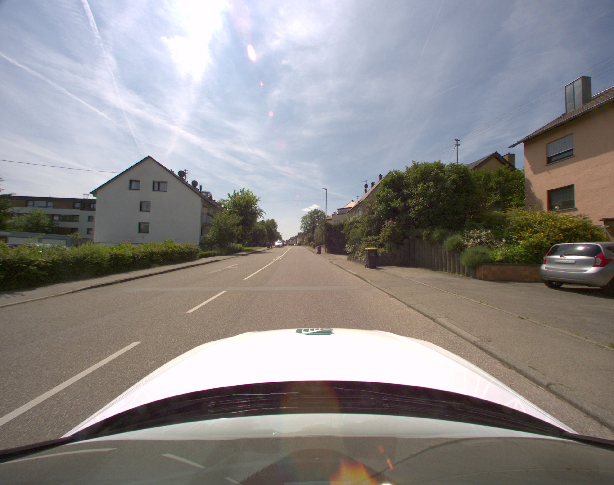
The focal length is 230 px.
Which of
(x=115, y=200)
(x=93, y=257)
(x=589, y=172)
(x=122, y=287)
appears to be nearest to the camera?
(x=122, y=287)

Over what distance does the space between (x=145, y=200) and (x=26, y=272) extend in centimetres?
2529

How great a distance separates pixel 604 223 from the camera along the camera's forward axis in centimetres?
964

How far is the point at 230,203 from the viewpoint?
116 ft

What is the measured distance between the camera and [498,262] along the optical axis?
29.4 ft

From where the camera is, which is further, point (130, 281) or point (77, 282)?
point (130, 281)

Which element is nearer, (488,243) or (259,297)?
(259,297)

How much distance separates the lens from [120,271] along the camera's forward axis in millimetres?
10776

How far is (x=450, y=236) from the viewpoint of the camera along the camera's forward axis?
10.4 m

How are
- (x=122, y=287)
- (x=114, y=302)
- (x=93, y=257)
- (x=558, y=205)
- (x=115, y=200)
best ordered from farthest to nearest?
(x=115, y=200)
(x=558, y=205)
(x=93, y=257)
(x=122, y=287)
(x=114, y=302)

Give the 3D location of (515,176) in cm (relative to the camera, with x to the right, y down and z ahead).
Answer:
(1347, -419, 1514)

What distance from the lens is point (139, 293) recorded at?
7208 mm

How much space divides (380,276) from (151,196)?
30.9 m

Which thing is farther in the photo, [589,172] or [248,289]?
[589,172]

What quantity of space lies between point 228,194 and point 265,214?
6214 mm

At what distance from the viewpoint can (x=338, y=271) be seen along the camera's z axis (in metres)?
11.9

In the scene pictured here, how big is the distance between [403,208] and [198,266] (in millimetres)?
13296

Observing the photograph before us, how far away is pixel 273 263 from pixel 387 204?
28.7 feet

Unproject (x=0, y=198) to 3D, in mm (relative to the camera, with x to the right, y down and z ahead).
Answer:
(-33651, -4532, 24850)

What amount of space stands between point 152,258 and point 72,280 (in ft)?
14.4

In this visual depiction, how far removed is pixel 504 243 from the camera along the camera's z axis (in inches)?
387

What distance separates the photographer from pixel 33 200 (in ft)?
168

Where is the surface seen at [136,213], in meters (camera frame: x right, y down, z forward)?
(-21.78, -3.36, 28.55)
